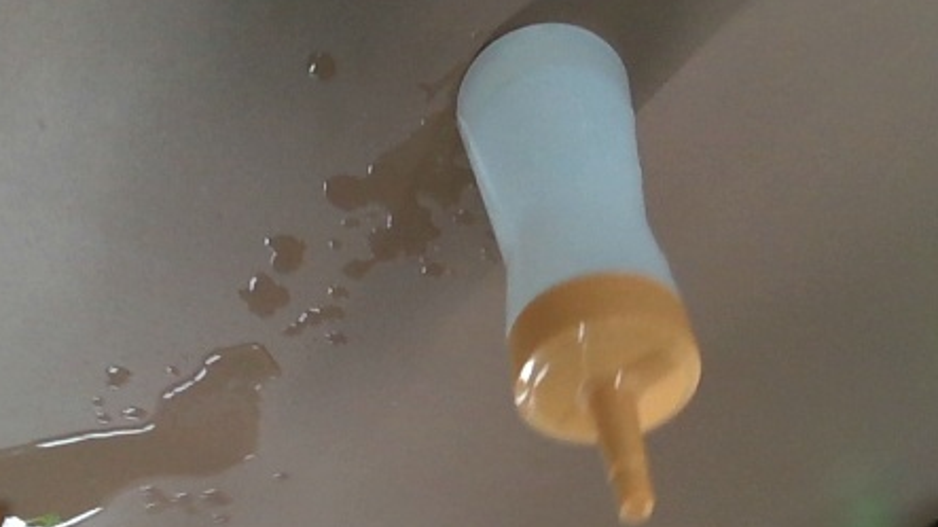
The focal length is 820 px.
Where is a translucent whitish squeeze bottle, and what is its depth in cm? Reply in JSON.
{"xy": [602, 339], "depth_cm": 21.7}
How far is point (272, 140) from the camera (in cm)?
34.4
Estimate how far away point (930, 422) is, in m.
0.521
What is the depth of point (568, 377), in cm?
22.5
